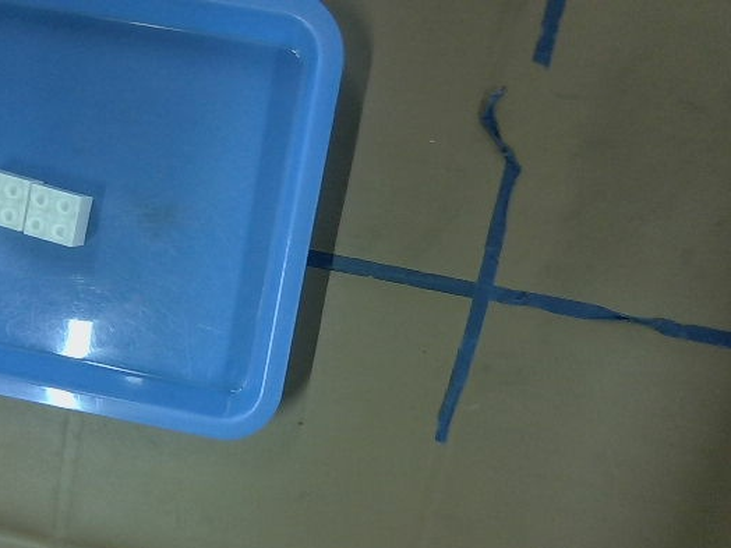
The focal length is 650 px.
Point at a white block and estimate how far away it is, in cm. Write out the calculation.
Position in the image: (56, 219)
Edges: (27, 208), (86, 223)
Span in the image = √((86 − 27)² + (223 − 208)²) = 61 px
Real span ≈ 3.7 cm
Distance from the camera = focal length × real span / span in the image = 650 × 3.7 / 61 = 39.4 cm
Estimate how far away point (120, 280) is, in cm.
42.9
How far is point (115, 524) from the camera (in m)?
0.47
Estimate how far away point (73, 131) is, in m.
0.41
